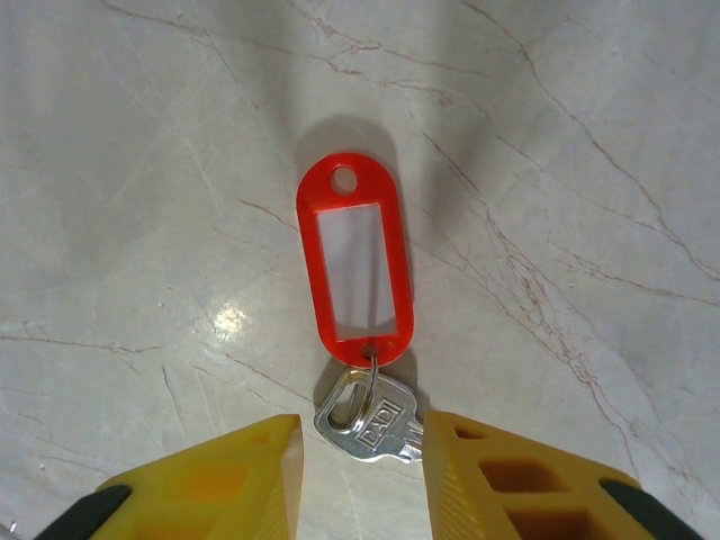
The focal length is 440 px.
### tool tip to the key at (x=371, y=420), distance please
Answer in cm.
2 centimetres

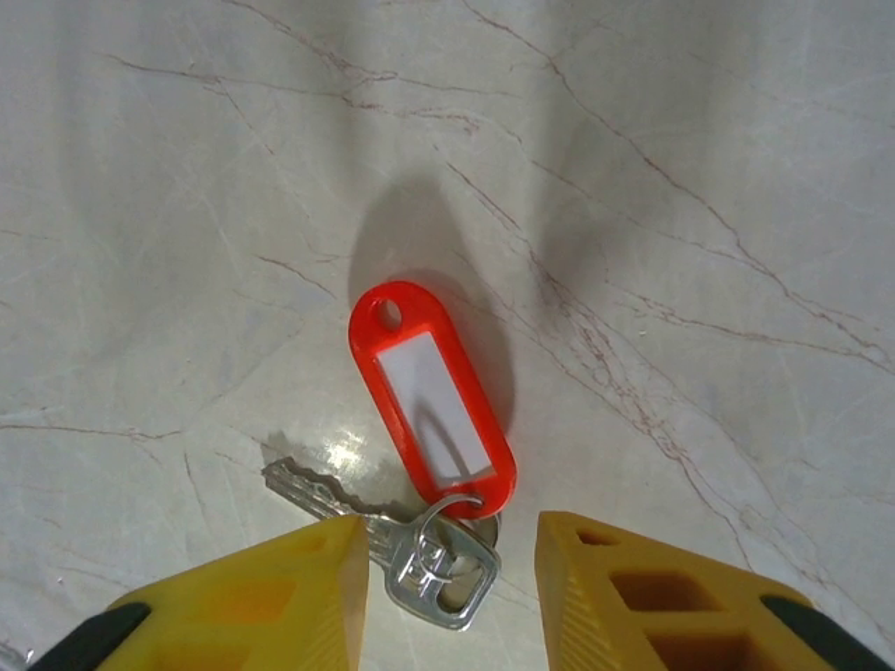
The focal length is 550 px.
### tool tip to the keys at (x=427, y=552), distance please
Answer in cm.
2 centimetres

